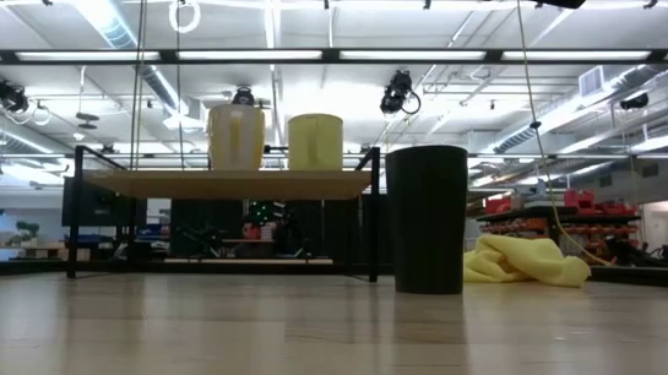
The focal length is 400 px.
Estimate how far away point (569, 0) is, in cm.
36.7
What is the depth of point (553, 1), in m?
0.375
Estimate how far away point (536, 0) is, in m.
0.388
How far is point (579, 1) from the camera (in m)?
0.355
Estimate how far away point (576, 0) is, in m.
0.356
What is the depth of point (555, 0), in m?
0.372
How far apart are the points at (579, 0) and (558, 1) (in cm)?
2.0
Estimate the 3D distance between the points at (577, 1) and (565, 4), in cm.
1.2
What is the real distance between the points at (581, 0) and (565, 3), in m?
0.017
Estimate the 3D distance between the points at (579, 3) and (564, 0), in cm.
1.6
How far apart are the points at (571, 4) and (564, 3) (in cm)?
0.7
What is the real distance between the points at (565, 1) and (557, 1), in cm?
0.7
